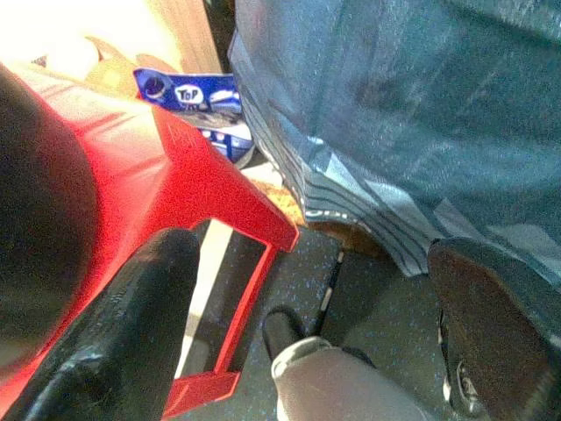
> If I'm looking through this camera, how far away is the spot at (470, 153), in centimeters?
26.1 cm
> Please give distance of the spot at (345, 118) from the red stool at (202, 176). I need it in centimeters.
12.6 cm
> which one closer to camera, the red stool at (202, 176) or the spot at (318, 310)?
The red stool at (202, 176)
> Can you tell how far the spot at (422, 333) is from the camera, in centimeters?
65.6 cm
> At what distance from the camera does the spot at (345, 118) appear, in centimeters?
29.4 cm
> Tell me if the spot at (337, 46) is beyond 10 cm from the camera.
Yes
